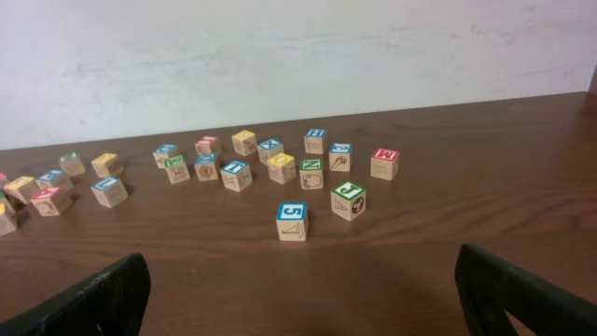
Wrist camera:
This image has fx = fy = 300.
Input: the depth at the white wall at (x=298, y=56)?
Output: Seen from the camera, the white wall at (x=298, y=56) lies at a depth of 21.9in.
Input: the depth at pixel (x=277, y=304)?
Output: Seen from the camera, pixel (x=277, y=304) lies at a depth of 10.6in.
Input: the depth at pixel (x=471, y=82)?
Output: Seen from the camera, pixel (x=471, y=82) lies at a depth of 22.9in.
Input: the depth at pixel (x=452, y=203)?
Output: Seen from the camera, pixel (x=452, y=203) lies at a depth of 14.1in.
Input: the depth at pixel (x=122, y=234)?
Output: Seen from the camera, pixel (x=122, y=234) lies at a depth of 14.7in.
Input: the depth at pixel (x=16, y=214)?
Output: Seen from the camera, pixel (x=16, y=214) lies at a depth of 17.2in.
